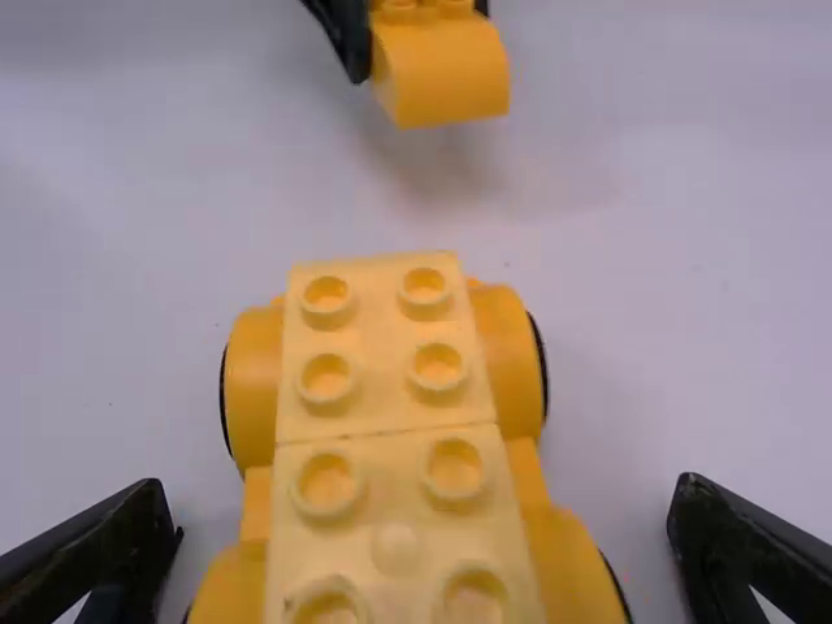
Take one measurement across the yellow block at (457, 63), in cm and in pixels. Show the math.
Actual size ≈ 3.7 cm
Edge pixels: (373, 63), (507, 63)
Apparent size = 507 - 373 = 134 px
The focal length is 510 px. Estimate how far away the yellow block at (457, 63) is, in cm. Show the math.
Distance from the camera = focal length * actual size / apparent size = 510 * 3.7 / 134 = 14.1 cm
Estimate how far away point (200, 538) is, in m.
0.10
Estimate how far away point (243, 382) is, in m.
0.09
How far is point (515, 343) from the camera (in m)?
0.09
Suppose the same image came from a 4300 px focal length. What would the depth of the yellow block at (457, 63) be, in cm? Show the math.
Distance from the camera = focal length * actual size / apparent size = 4300 * 3.7 / 134 = 118.7 cm
